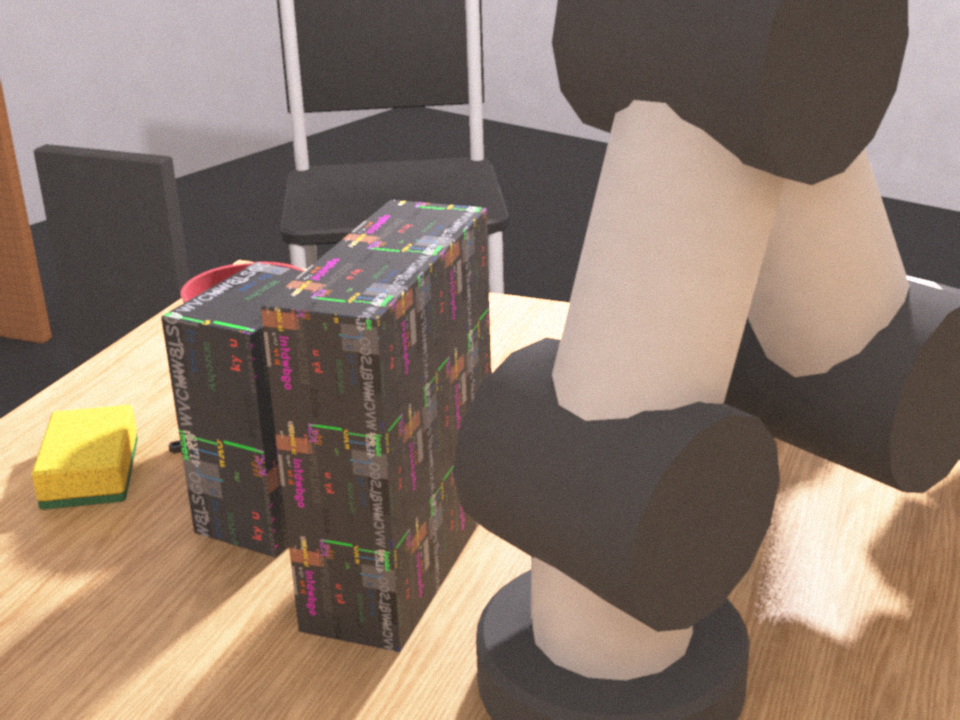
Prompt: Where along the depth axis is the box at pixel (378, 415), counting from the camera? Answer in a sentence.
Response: The estimated depth of the box at pixel (378, 415) from the camera is 62.3cm.

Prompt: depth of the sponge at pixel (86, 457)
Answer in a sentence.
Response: Judging by eye, the sponge at pixel (86, 457) is 82.9cm from the camera.

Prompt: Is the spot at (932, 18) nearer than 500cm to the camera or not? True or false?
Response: true

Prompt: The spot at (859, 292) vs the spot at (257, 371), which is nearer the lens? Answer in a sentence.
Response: Of the spot at (859, 292) and the spot at (257, 371), the shallower in depth is the spot at (859, 292).

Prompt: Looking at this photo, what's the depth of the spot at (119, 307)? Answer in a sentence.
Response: The z-distance from the camera to the spot at (119, 307) is 240.0cm.

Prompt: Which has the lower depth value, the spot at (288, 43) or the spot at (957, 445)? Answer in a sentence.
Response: Looking at the spot at (288, 43) and the spot at (957, 445), the camera sits closer to the spot at (957, 445).

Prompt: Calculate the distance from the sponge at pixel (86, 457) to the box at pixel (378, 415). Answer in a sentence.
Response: The real-world distance between the sponge at pixel (86, 457) and the box at pixel (378, 415) is approximately 29.4cm.

